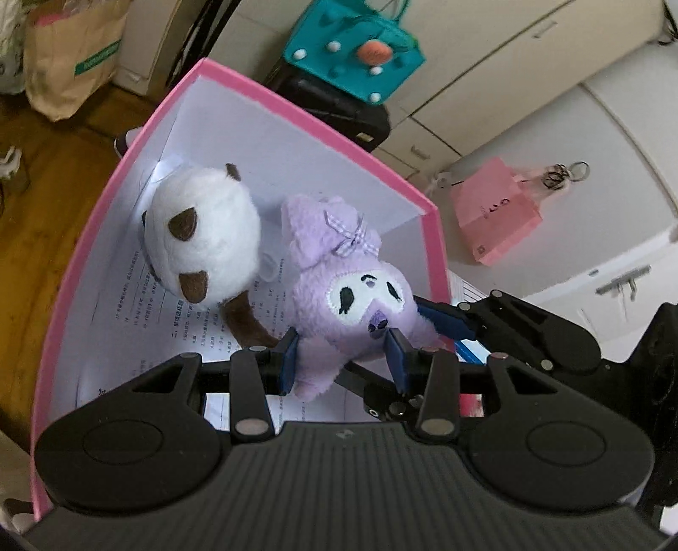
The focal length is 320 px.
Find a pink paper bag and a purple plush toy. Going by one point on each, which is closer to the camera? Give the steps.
Pink paper bag: pixel (495, 213), depth: about 96.7 cm
Purple plush toy: pixel (347, 295), depth: about 15.0 cm
Compare the depths: 15.0 < 96.7
Answer: purple plush toy
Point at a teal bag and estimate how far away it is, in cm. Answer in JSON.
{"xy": [344, 43], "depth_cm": 59.6}
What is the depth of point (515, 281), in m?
0.914
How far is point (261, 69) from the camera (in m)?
0.807
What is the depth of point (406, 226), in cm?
26.0
